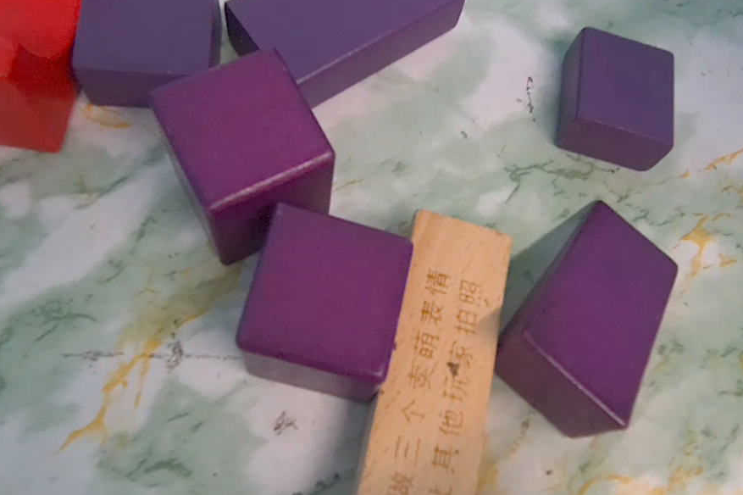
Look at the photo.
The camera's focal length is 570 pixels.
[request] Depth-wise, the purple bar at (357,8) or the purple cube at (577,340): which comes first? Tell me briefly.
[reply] The purple cube, I think.
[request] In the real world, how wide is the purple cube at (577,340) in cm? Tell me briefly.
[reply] The purple cube at (577,340): about 3.0 cm.
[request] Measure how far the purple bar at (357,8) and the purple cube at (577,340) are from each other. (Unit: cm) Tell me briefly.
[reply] Estimated: 9.9 cm.
